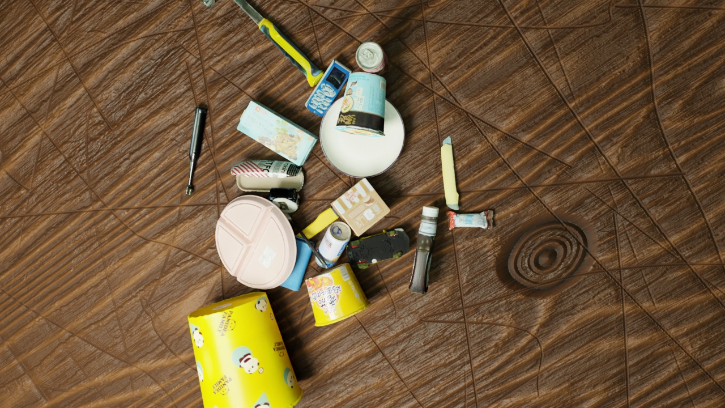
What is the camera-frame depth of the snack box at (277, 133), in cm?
119.1
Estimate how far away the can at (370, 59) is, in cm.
109.2
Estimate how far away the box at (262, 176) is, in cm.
120.8
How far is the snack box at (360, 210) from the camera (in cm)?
117.0
